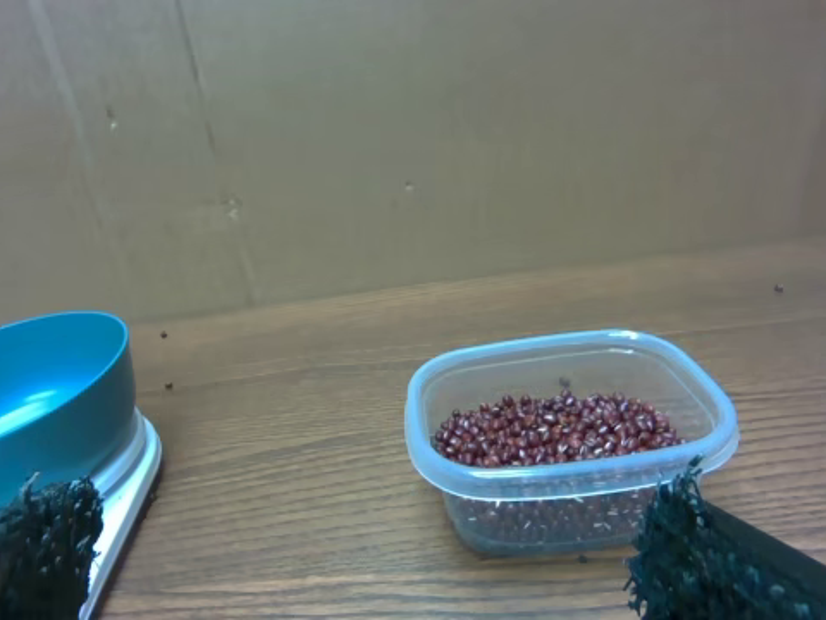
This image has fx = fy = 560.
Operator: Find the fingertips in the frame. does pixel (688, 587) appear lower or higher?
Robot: lower
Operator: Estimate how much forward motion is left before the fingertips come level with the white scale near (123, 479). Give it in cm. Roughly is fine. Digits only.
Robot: 21
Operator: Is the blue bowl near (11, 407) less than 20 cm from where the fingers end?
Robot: no
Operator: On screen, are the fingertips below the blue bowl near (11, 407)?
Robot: yes
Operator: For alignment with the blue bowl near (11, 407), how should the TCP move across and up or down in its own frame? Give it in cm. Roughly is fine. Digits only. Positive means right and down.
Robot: -27, 17
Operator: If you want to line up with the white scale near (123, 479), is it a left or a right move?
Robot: left
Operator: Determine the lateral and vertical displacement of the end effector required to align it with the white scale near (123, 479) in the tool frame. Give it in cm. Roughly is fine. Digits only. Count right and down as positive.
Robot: -16, 18
